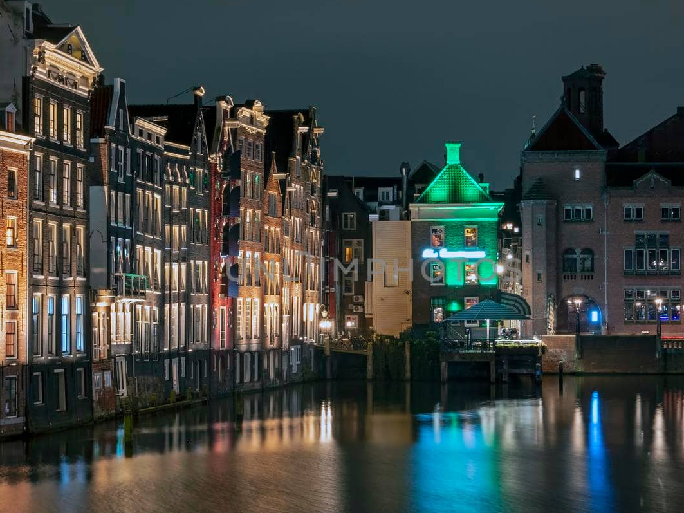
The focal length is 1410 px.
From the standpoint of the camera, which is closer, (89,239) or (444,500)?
(444,500)

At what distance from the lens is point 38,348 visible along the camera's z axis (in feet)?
226

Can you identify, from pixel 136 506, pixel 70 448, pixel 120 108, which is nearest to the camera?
pixel 136 506

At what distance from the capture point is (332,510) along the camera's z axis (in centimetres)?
5320

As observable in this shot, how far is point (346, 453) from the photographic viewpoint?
70441 mm

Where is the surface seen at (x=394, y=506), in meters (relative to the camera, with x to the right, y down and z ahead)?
(2.03, 9.64, 54.34)

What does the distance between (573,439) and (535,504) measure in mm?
22323

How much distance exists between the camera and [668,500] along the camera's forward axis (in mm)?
56788

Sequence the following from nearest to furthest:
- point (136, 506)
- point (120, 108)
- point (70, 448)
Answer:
1. point (136, 506)
2. point (70, 448)
3. point (120, 108)

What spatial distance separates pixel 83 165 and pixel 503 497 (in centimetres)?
3071

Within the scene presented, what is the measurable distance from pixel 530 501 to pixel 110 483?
16998 millimetres

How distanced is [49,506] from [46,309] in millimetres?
19511

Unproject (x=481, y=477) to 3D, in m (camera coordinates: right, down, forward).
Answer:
(6.19, 9.81, 62.47)

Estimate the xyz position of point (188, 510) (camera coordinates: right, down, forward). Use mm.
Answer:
(-5708, 9452, 52784)

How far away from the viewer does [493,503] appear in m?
55.6

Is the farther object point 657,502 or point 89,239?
point 89,239

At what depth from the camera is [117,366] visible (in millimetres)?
79617

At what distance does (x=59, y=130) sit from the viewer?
7218 cm

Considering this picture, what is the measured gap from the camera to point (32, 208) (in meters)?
68.7

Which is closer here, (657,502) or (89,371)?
(657,502)

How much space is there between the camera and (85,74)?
7531 centimetres

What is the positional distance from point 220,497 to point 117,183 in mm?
28556

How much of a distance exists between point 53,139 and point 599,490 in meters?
32.3
